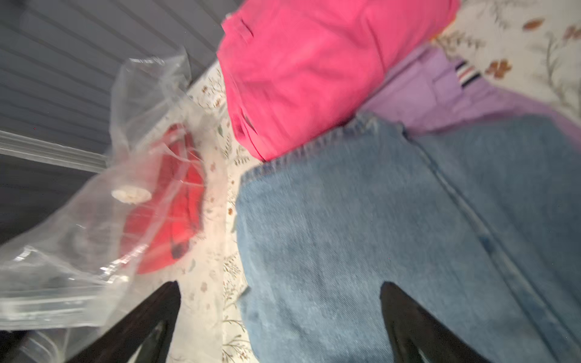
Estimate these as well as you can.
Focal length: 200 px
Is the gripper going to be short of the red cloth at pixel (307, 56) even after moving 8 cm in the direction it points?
Yep.
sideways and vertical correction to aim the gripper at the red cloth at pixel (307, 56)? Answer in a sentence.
To center the red cloth at pixel (307, 56) on the tool axis, the gripper moves 2.4 cm to the right and 10.1 cm up.
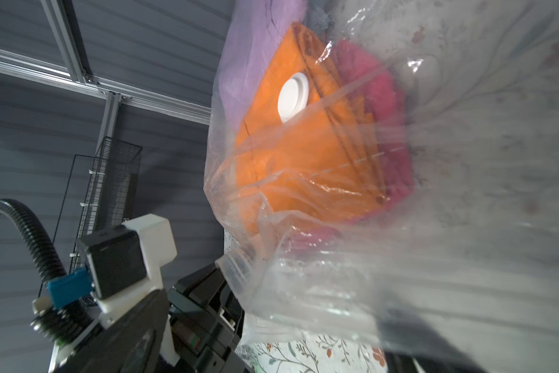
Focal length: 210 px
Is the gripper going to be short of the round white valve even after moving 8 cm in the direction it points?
Yep.
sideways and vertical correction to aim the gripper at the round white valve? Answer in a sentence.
To center the round white valve on the tool axis, the gripper moves 1.9 cm to the right and 6.4 cm up.
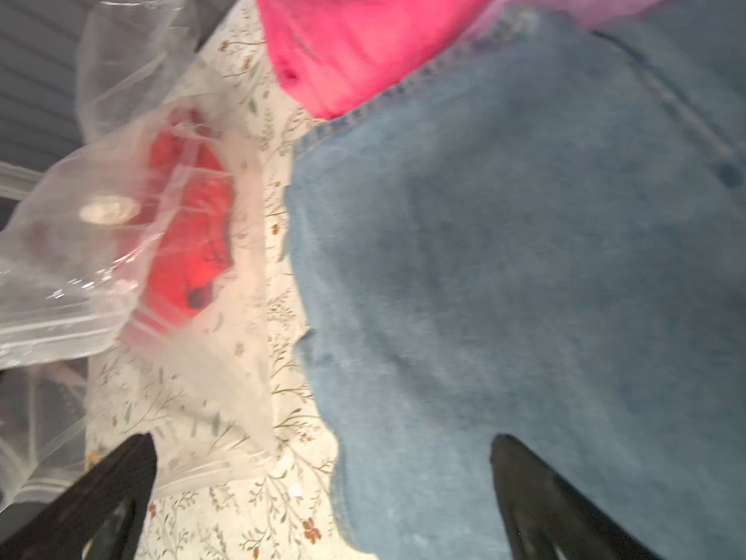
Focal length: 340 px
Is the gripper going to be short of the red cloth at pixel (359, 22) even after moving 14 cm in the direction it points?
Yep.
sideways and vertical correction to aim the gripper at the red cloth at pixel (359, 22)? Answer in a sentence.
To center the red cloth at pixel (359, 22) on the tool axis, the gripper moves 1.7 cm to the right and 11.9 cm up.
